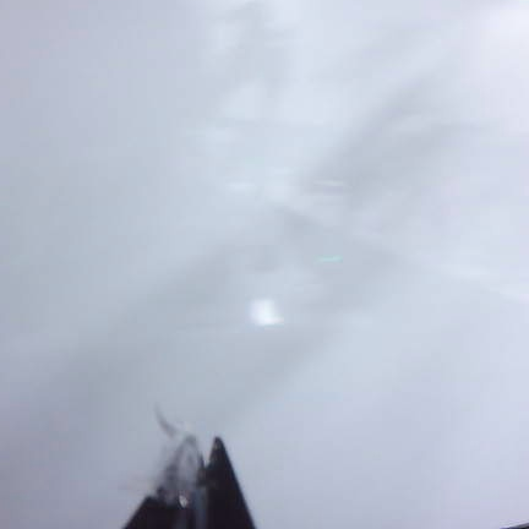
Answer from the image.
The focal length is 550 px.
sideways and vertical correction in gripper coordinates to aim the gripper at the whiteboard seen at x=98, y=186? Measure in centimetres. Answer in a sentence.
The gripper should go 11.6cm to the left and 9.7cm down.
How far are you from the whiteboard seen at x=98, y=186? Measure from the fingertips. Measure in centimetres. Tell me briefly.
36.5cm away.
